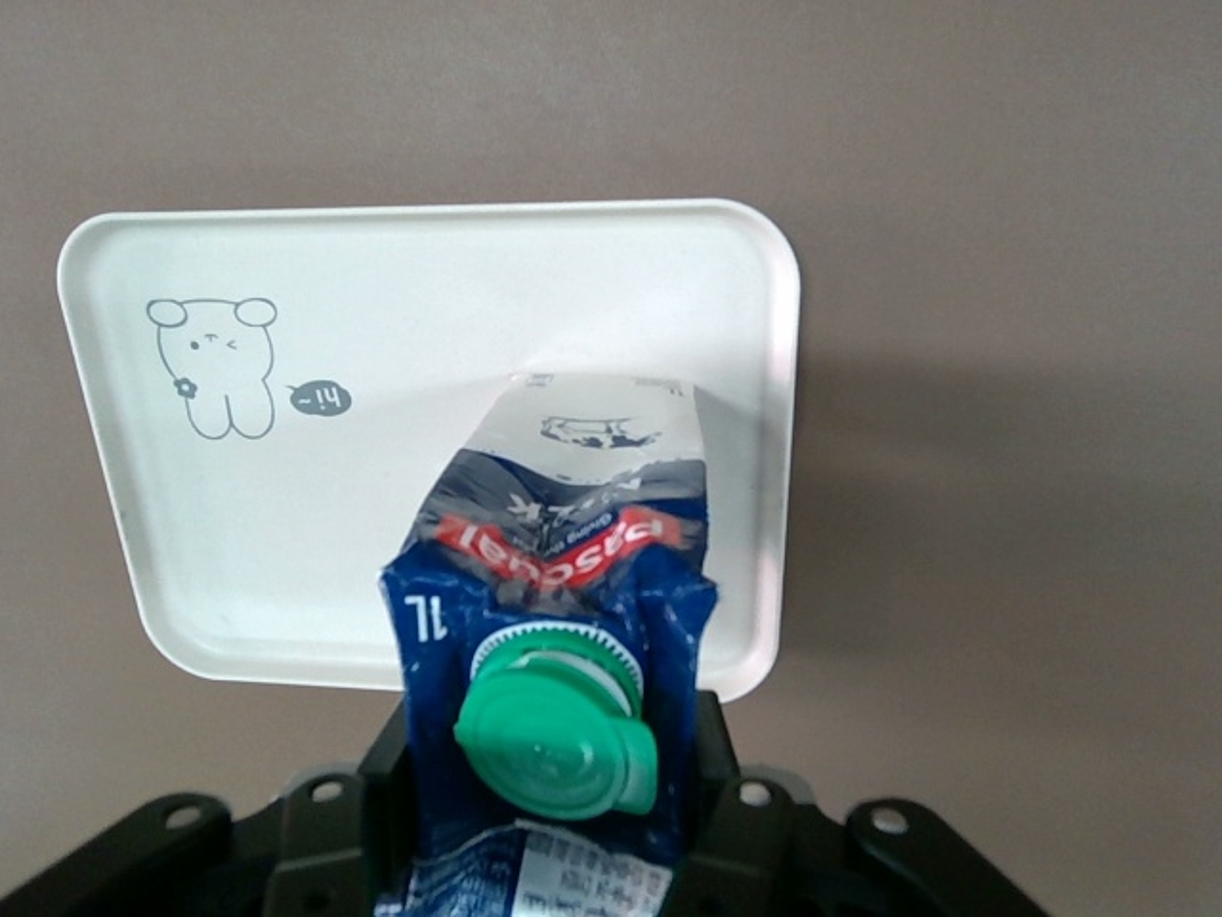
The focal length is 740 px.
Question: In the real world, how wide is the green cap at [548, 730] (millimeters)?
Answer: Best guess: 30 millimeters.

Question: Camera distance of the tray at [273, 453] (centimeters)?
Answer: That's 33.3 centimeters.

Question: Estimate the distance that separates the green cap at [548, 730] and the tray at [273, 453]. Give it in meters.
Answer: It's about 0.266 meters.

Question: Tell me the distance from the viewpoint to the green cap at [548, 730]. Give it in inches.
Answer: Estimated at 4.5 inches.

